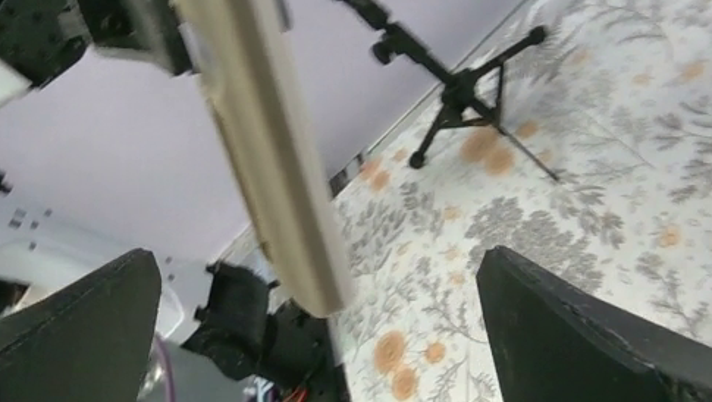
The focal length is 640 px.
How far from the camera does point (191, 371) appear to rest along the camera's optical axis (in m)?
0.84

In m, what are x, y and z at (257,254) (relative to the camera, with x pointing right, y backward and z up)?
(-0.136, -0.869, -0.073)

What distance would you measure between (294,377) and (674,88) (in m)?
0.42

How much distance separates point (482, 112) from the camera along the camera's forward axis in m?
0.60

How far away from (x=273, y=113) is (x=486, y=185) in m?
0.46

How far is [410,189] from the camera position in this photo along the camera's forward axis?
683 mm

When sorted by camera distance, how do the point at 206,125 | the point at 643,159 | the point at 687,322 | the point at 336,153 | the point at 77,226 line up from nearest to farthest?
the point at 687,322 < the point at 643,159 < the point at 77,226 < the point at 206,125 < the point at 336,153

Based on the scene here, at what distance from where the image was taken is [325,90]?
32.31 inches

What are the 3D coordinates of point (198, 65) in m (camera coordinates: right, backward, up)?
(-0.042, -0.168, 0.037)

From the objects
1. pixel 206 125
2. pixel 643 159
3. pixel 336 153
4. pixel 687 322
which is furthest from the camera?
pixel 336 153

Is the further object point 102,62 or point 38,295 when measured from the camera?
point 102,62

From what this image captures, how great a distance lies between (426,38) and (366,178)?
19.7 centimetres

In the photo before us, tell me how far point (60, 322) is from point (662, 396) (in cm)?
8.1

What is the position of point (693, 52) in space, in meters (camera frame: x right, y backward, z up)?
(0.262, -0.502, 0.116)

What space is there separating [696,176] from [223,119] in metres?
0.38

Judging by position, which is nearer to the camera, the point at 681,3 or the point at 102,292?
the point at 102,292

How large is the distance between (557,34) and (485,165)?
152 millimetres

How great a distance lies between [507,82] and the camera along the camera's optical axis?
65.6 cm

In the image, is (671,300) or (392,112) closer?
(671,300)

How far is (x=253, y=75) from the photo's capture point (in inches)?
6.34

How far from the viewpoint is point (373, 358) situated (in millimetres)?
597

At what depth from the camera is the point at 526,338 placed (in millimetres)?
116

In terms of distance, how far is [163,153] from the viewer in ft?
2.74
